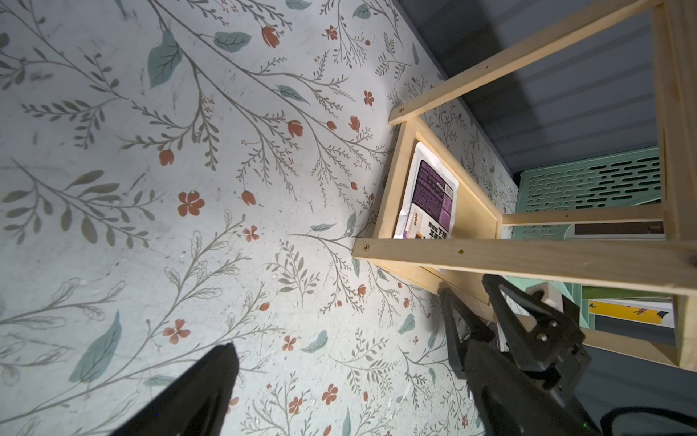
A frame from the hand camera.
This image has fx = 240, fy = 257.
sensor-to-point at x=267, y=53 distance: 21 cm
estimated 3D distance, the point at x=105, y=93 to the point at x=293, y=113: 12 cm
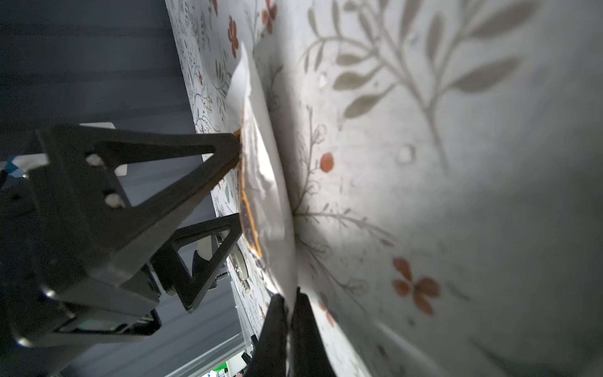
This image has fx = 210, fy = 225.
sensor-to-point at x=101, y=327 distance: 9 cm
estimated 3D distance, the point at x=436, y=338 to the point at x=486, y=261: 2 cm
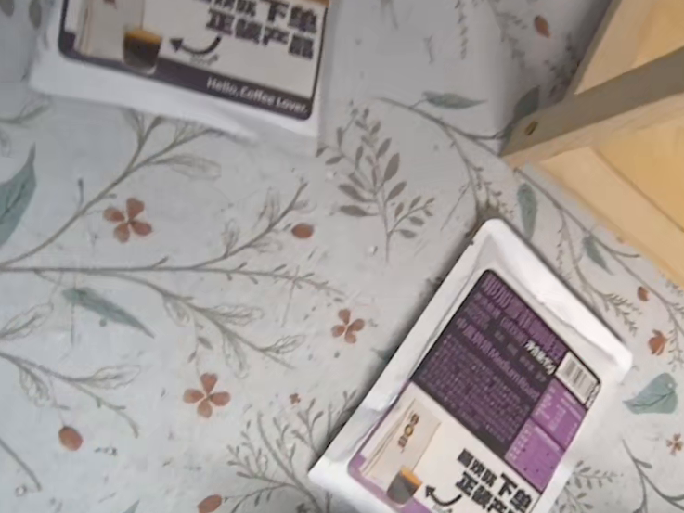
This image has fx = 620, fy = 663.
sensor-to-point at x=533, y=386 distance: 25 cm
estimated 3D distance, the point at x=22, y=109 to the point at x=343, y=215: 11 cm
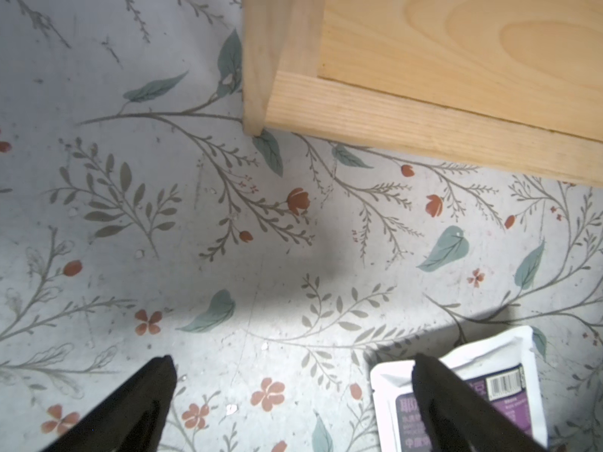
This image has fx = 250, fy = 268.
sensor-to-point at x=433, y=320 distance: 15 cm
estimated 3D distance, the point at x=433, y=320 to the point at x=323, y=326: 7 cm
